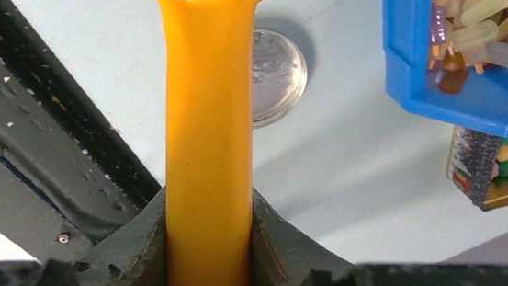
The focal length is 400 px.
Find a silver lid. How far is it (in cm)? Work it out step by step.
Position in the image: (278, 59)
Edge pixels: (279, 33), (279, 119)
Size in pixels = 119 - 33 = 86 px
True size ≈ 7.4 cm
Depth = focal length * true size / size in pixels = 400 * 7.4 / 86 = 34.4 cm
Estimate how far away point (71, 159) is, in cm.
33.5
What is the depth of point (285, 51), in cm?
31.4
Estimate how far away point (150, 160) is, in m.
0.355
